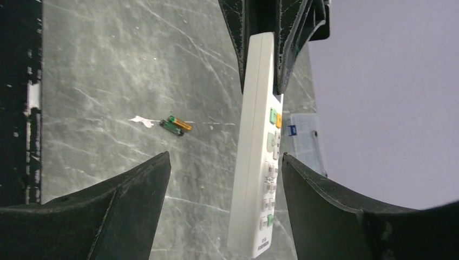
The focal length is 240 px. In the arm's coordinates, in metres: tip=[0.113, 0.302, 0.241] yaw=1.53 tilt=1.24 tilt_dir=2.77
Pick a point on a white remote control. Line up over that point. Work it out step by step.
White remote control: pixel (258, 143)
Going straight down, the gripper lands at: (113, 172)
Error right in the picture ≈ 0.014 m
Error up in the picture ≈ 0.009 m
Picture right, in the arm's axes = (cos(yaw), sin(yaw)) = (cos(1.53), sin(1.53)) = (0.041, 0.999)
Picture up, in the arm's axes = (-sin(yaw), cos(yaw)) = (-0.999, 0.041)
Move = error right · picture right + error up · picture up = 0.014 · (0.041, 0.999) + 0.009 · (-0.999, 0.041) = (-0.008, 0.014) m
Target = tip + move = (0.113, 0.302) + (-0.008, 0.014) = (0.105, 0.316) m
Distance to move = √((-0.008)² + 0.014²) = 0.016 m
Lined up already (within 0.02 m)? 0.016 < 0.02, so yes
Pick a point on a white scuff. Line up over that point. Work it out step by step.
White scuff: pixel (147, 122)
Going straight down, the gripper lands at: (113, 172)
Error right in the picture ≈ 0.040 m
Error up in the picture ≈ 0.078 m
Picture right, in the arm's axes = (cos(yaw), sin(yaw)) = (cos(1.53), sin(1.53)) = (0.041, 0.999)
Picture up, in the arm's axes = (-sin(yaw), cos(yaw)) = (-0.999, 0.041)
Move = error right · picture right + error up · picture up = 0.040 · (0.041, 0.999) + 0.078 · (-0.999, 0.041) = (-0.076, 0.043) m
Target = tip + move = (0.113, 0.302) + (-0.076, 0.043) = (0.037, 0.345) m
Distance to move = √((-0.076)² + 0.043²) = 0.087 m
Lined up already (within 0.02 m)? 0.087 ≥ 0.02, so no
